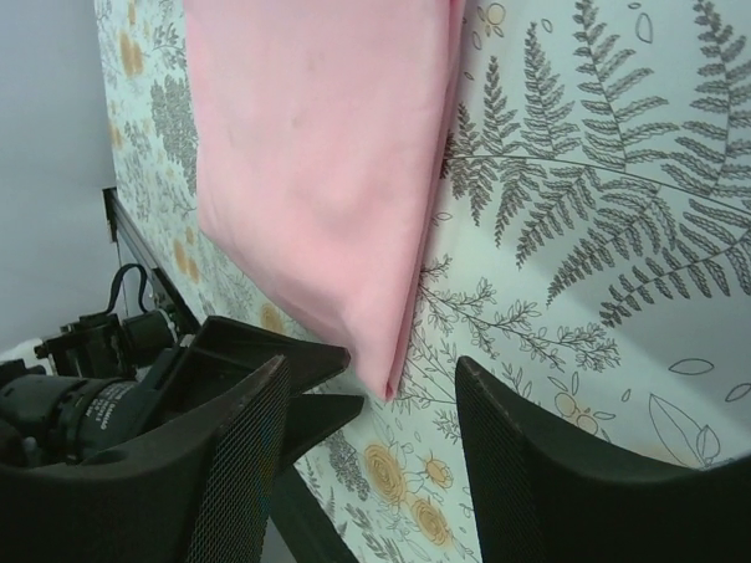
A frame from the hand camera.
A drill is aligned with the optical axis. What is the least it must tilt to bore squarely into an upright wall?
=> 36 degrees.
